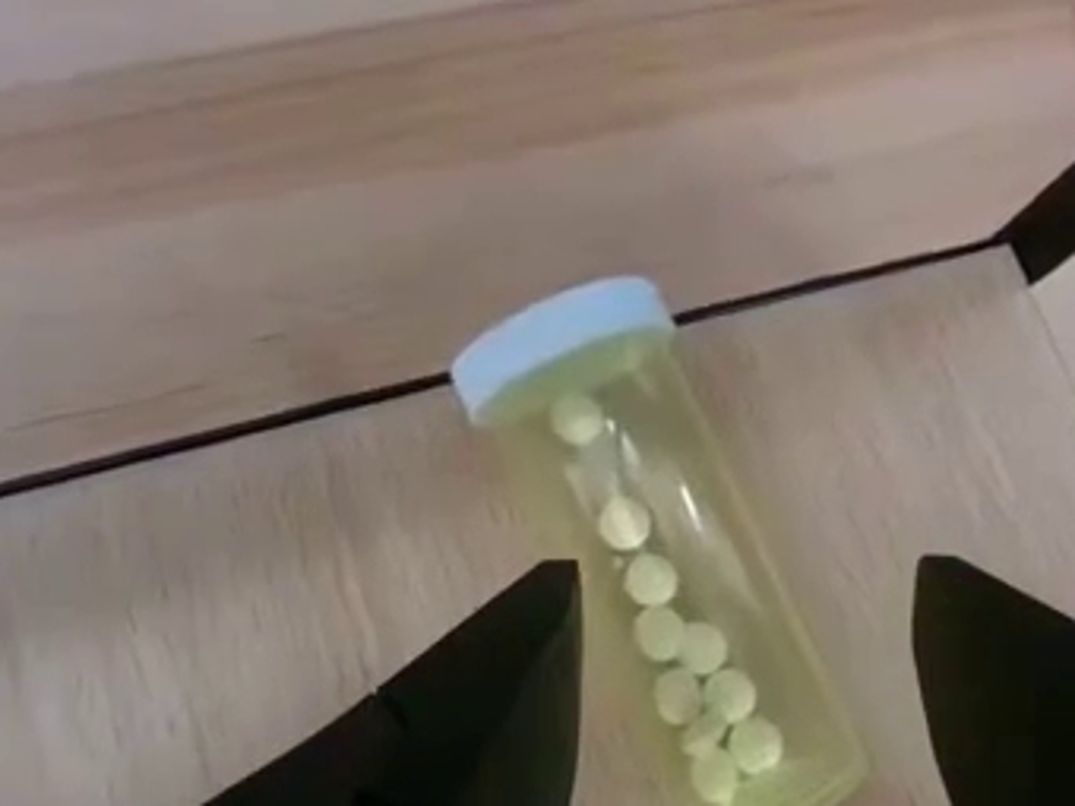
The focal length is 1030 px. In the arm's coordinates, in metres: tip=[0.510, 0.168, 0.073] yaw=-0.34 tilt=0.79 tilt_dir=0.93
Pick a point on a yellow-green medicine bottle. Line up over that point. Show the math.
Yellow-green medicine bottle: pixel (675, 630)
Spot straight below the gripper: (709, 647)
Error right in the picture: about -0.005 m
Error up in the picture: about 0.002 m
Picture right, in the arm's axes = (cos(yaw), sin(yaw)) = (cos(-0.34), sin(-0.34)) = (0.943, -0.333)
Picture up, in the arm's axes = (-sin(yaw), cos(yaw)) = (0.333, 0.943)
Move = error right * picture right + error up * picture up = -0.005 * (0.943, -0.333) + 0.002 * (0.333, 0.943) = (-0.004, 0.004) m
Goal = tip + move = (0.510, 0.168) + (-0.004, 0.004) = (0.506, 0.172) m
Distance to move = sqrt((-0.004)^2 + 0.004^2) = 0.006 m
Lined up already (within 0.02 m)? 0.006 < 0.02, so yes
